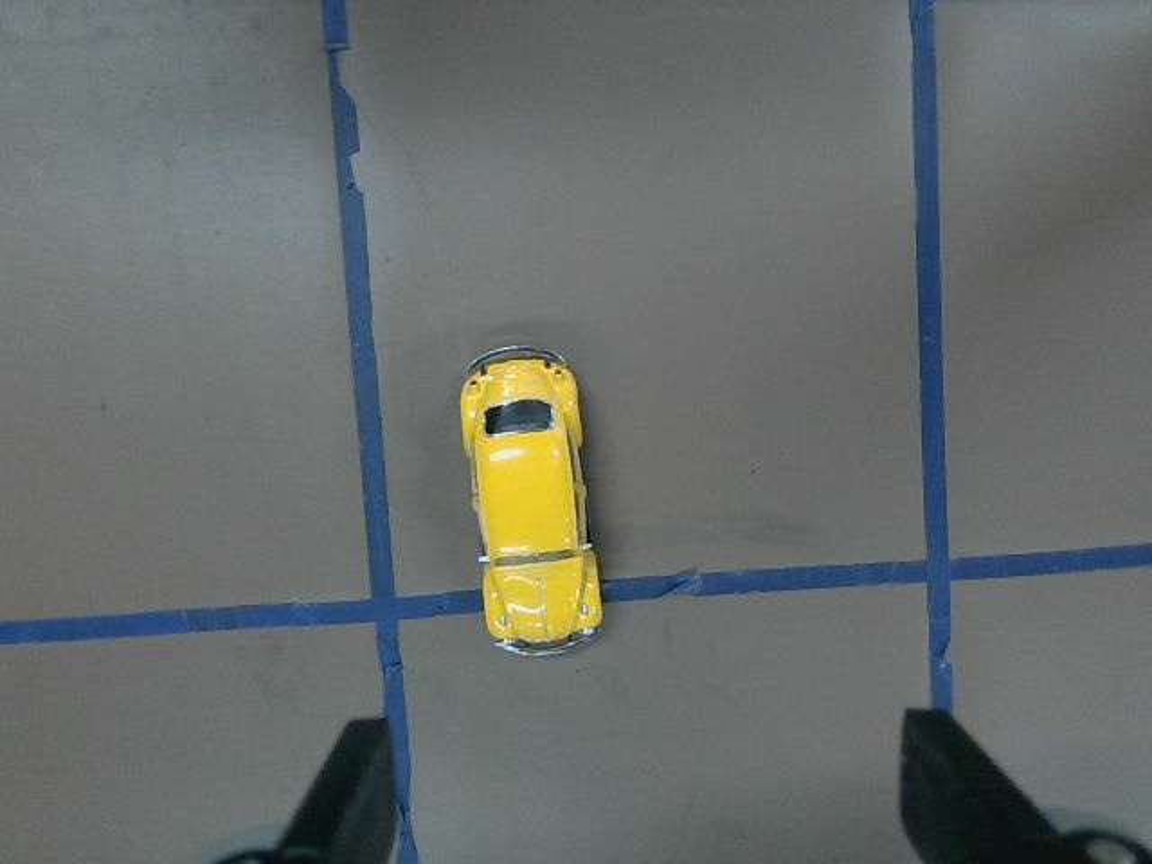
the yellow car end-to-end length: 13.1 centimetres
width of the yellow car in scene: 4.4 centimetres
